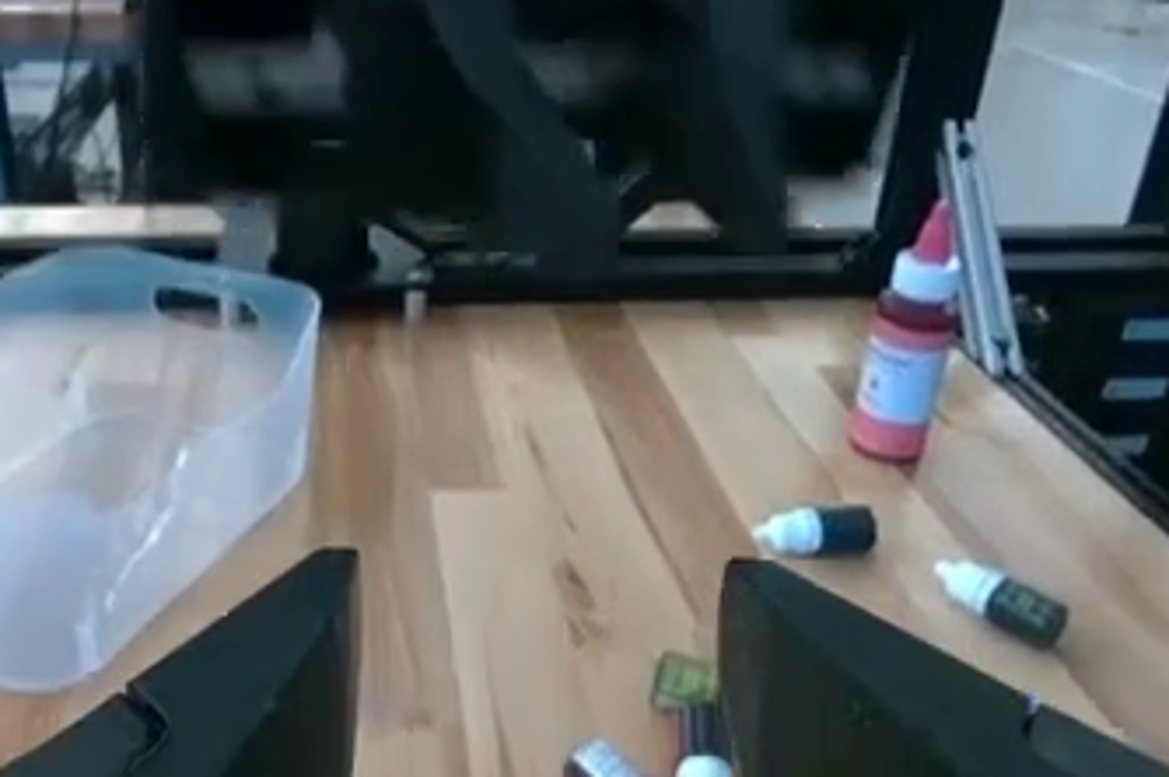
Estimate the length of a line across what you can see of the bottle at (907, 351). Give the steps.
Physical size ≈ 11.9 cm
Edge pixels: (879, 455), (946, 209)
Size in pixels = √((946 − 879)² + (455 − 209)²) = 255 px
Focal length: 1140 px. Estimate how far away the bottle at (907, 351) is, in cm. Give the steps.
Distance from the camera = focal length × physical size ÷ size in pixels = 1140 × 11.9 ÷ 255 = 53.2 cm
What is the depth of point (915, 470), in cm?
54.2
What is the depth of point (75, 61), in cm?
165.1
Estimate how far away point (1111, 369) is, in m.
0.754
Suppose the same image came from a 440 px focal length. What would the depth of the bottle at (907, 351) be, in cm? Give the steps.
Distance from the camera = focal length × physical size ÷ size in pixels = 440 × 11.9 ÷ 255 = 20.5 cm
